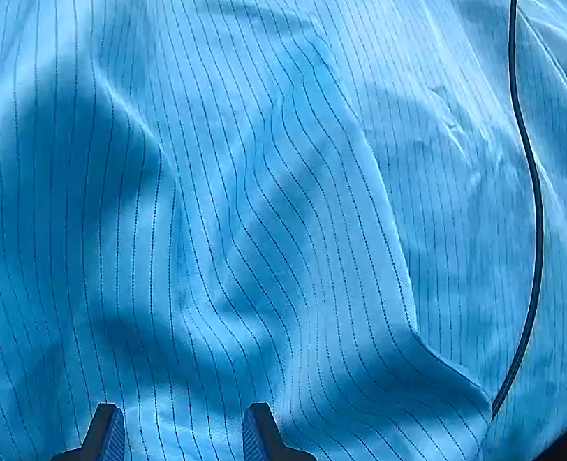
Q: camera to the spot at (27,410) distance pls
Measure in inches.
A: It's 3.8in away.
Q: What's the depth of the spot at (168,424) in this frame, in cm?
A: Close to 11.5cm.
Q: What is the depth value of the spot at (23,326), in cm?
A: It's about 10.0cm away.
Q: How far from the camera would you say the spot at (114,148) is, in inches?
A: It's roughly 4.9in from the lens.
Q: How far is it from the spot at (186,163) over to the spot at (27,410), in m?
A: Roughly 0.098m.
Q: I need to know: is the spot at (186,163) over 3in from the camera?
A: yep
